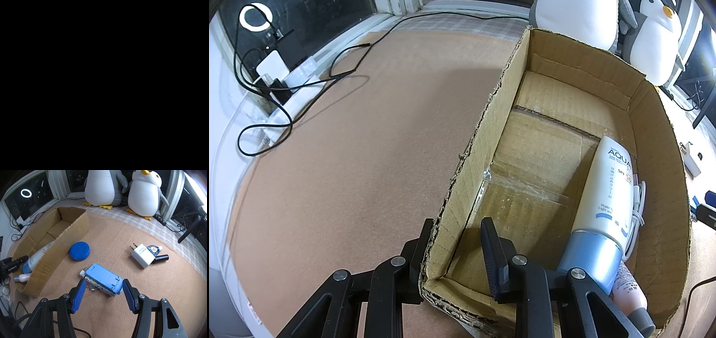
estimated depth of the patterned lighter at <84, 273>	16 cm
depth reading for the light blue case at <103, 277>	15 cm
the black cylinder at <161, 258> camera range	16 cm
the white charger plug at <142, 255> distance from lens	16 cm
est. distance the white charger plug at <142, 255> to the blue round lid at <79, 251>	14 cm
